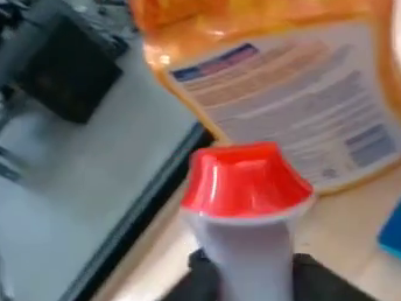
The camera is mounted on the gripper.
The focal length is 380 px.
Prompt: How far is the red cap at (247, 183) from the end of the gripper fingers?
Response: Looks like 0.031 meters.

